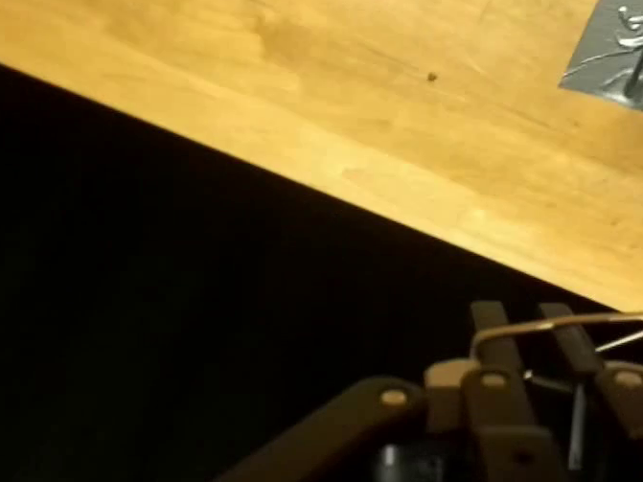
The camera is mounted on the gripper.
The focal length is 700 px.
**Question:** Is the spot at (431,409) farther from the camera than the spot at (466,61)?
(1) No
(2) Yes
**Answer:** 1

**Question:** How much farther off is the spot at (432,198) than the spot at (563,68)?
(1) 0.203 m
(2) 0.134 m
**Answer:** 2

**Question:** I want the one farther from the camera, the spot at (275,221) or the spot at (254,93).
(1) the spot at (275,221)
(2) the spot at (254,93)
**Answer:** 1

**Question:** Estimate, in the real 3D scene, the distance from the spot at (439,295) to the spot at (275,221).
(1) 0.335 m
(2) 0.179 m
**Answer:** 2

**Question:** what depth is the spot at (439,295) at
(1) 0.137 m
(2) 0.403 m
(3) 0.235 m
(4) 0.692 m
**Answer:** 4

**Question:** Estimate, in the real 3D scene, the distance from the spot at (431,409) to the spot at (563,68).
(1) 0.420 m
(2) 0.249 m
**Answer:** 2

